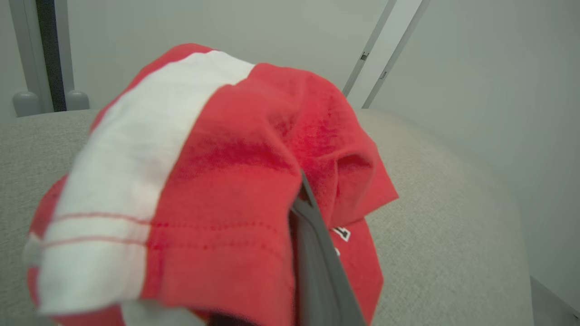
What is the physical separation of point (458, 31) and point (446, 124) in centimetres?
27.7

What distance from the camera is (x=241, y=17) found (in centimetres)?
57.1

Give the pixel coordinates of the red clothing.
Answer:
(226, 181)

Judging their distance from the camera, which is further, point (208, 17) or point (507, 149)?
point (507, 149)

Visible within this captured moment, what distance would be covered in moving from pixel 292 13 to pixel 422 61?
1.476 ft

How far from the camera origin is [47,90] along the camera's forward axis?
1.333 ft

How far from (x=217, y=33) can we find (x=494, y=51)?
74.9 centimetres

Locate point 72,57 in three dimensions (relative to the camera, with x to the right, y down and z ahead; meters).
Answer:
(-0.413, -0.200, 0.402)

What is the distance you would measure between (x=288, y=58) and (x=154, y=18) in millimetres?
426

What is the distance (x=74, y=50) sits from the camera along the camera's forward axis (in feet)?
1.309

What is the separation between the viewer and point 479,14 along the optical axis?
57.6 cm

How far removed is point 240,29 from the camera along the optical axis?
1.933ft

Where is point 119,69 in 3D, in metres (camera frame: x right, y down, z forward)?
(-0.365, -0.201, 0.466)

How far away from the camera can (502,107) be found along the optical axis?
0.587 m

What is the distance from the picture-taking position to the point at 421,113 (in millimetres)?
742

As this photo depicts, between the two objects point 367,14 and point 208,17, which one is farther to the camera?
point 367,14

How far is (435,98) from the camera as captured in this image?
0.705m
